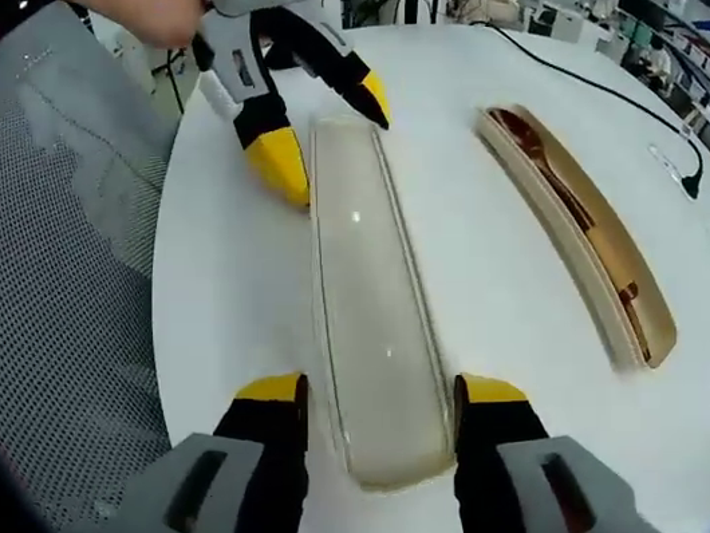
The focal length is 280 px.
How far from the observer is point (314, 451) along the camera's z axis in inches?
4.43

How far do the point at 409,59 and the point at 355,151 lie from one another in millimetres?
218

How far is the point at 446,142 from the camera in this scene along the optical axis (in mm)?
203

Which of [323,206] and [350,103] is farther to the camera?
[350,103]

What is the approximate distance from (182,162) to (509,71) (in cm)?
42.4

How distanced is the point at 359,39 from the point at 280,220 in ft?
1.244

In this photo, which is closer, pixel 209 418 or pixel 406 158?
pixel 209 418

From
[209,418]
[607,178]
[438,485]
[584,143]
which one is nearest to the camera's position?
[438,485]

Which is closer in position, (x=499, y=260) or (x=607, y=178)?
(x=499, y=260)

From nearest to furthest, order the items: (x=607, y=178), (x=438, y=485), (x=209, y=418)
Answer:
(x=438, y=485)
(x=209, y=418)
(x=607, y=178)

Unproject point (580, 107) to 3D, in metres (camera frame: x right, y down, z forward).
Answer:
(0.300, -0.210, 0.244)

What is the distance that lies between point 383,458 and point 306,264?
0.110 m

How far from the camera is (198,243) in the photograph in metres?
0.175

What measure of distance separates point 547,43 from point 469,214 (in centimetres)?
69.1

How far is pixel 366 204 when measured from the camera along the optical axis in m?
0.176

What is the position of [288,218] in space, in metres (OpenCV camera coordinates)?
(-0.043, -0.030, 0.177)

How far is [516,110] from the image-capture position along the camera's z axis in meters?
0.194

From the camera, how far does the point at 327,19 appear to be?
5.80 inches

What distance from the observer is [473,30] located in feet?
1.300

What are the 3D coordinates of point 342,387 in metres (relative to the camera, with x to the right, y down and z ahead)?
(-0.007, 0.057, 0.125)

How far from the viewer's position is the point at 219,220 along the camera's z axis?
0.182m

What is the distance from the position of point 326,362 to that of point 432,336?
0.175ft

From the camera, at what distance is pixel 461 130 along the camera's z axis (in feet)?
0.692
